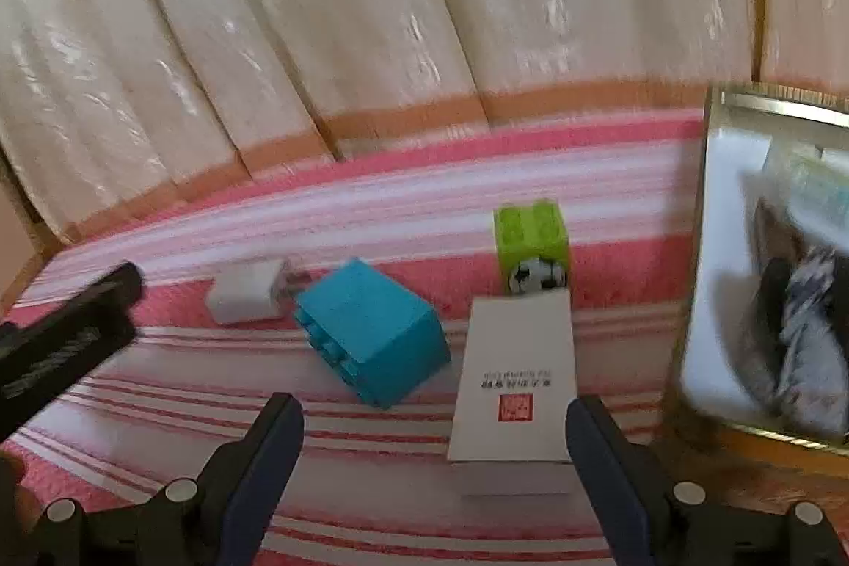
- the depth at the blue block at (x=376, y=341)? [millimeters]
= 172
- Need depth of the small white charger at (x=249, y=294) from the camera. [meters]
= 0.240
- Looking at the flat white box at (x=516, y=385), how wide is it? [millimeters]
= 39
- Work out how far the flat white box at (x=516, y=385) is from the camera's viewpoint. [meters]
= 0.146
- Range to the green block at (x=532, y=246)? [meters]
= 0.186
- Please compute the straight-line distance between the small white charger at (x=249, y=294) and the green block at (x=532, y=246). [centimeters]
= 15.6
